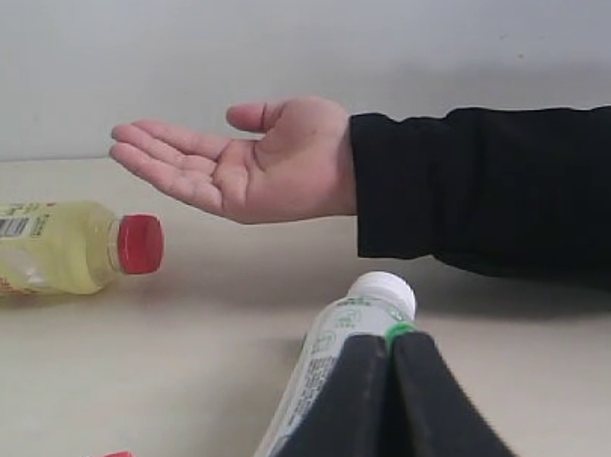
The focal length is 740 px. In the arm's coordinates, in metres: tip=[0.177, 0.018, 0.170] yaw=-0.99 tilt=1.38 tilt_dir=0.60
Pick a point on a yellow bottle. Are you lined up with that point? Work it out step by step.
Yellow bottle: at (5, 248)
Going straight down, the gripper lands: below the picture
Offset right in the picture ≈ -0.249 m
Offset up in the picture ≈ 0.304 m
Picture right, in the arm's axes = (cos(yaw), sin(yaw)) = (cos(-0.99), sin(-0.99)) = (0.549, -0.836)
Picture up, in the arm's axes = (-sin(yaw), cos(yaw)) = (0.836, 0.549)
Move = offset right * picture right + offset up * picture up = -0.249 * (0.549, -0.836) + 0.304 * (0.836, 0.549) = (0.117, 0.375) m
New position = tip + move = (0.177, 0.018) + (0.117, 0.375) = (0.294, 0.393) m
Distance to move = sqrt(0.117^2 + 0.375^2) = 0.393 m
Lined up (within 0.02 m)? 0.393 >= 0.02, so no
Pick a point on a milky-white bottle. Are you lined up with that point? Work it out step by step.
Milky-white bottle: at (329, 332)
Going straight down, the gripper lands: below the picture
Offset right in the picture ≈ -0.034 m
Offset up in the picture ≈ 0.186 m
Picture right, in the arm's axes = (cos(yaw), sin(yaw)) = (cos(-0.99), sin(-0.99)) = (0.549, -0.836)
Picture up, in the arm's axes = (-sin(yaw), cos(yaw)) = (0.836, 0.549)
Move = offset right * picture right + offset up * picture up = -0.034 * (0.549, -0.836) + 0.186 * (0.836, 0.549) = (0.137, 0.131) m
New position = tip + move = (0.177, 0.018) + (0.137, 0.131) = (0.314, 0.149) m
Distance to move = sqrt(0.137^2 + 0.131^2) = 0.190 m
Lined up (within 0.02 m)? 0.190 >= 0.02, so no
